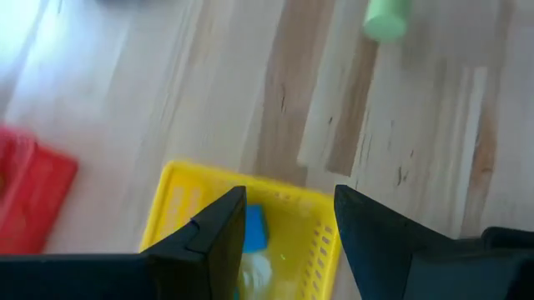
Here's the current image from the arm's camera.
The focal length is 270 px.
State whether the light green cylinder at (x=377, y=29) lies to the right or left of the yellow tray at (x=288, y=272) as seen in the image.
Answer:
right
To place the yellow tray at (x=288, y=272) at the light green cylinder at (x=377, y=29), would a person move it down or up in the picture?
Answer:
up
Would advancing the gripper 20 cm along its pointing direction carry the fingertips beyond the point level with the yellow tray at (x=288, y=272)?
Answer:
yep
